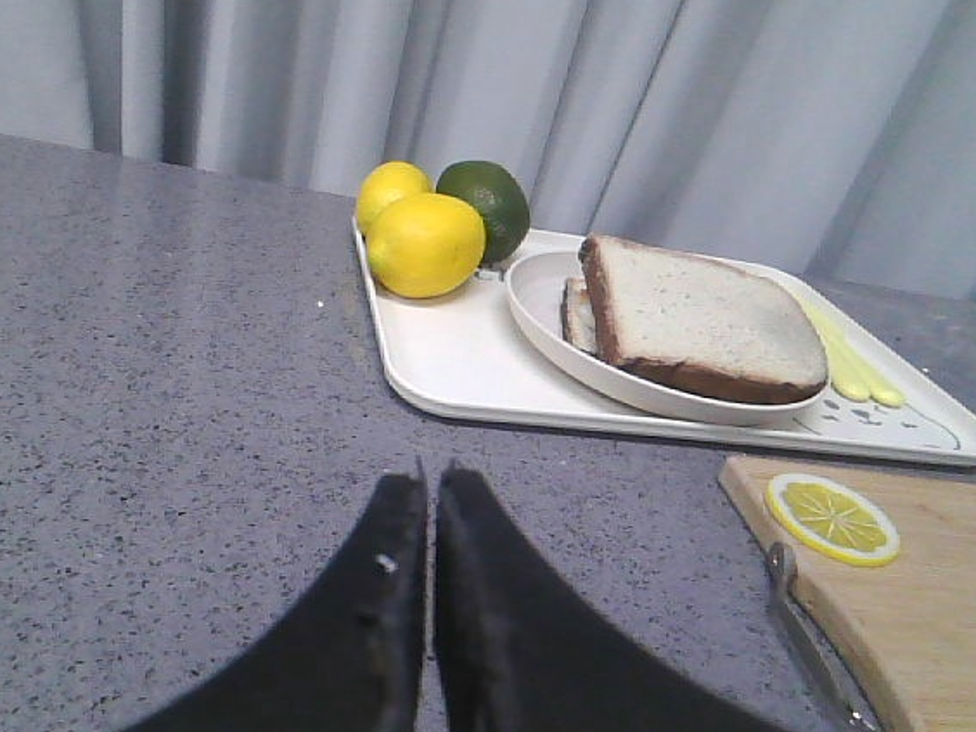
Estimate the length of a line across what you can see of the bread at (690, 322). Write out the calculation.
True size ≈ 13.8 cm
Edge pixels: (591, 298), (825, 356)
Size in pixels = sqrt((825 - 591)^2 + (356 - 298)^2) = 241 px
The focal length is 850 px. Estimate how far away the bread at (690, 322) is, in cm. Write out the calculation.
Distance from the camera = focal length * true size / size in pixels = 850 * 13.8 / 241 = 48.7 cm
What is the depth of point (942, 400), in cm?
54.9
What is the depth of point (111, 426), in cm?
36.1
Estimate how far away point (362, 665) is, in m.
0.072
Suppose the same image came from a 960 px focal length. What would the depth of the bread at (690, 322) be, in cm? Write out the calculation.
Distance from the camera = focal length * true size / size in pixels = 960 * 13.8 / 241 = 55.0 cm
